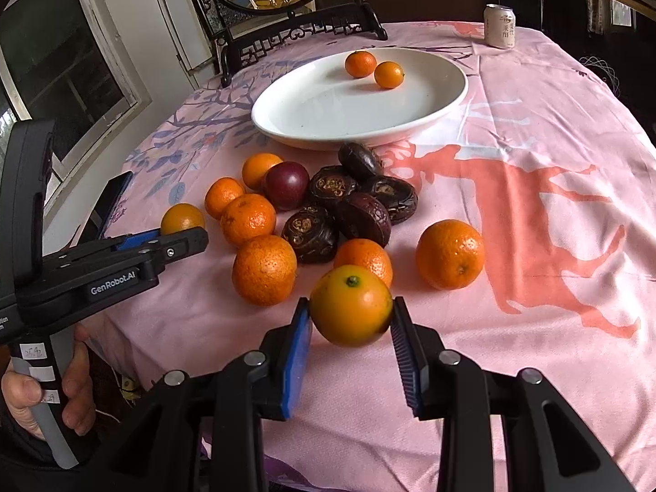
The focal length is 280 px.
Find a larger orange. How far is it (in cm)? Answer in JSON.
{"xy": [449, 255], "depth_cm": 14.1}
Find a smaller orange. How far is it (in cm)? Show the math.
Location: (368, 255)
Opposite edges: (338, 248), (392, 268)
Size in the image = √((392 − 338)² + (268 − 248)²) = 58 px
Real size ≈ 3.2 cm
Depth = focal length × real size / size in the image = 280 × 3.2 / 58 = 15.4 cm
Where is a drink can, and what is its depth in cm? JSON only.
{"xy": [499, 19], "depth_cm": 35.3}
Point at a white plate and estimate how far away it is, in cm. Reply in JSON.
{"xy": [315, 107], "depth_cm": 32.3}
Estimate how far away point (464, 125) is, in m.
0.256
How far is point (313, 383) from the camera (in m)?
0.135
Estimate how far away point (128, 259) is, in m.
0.100
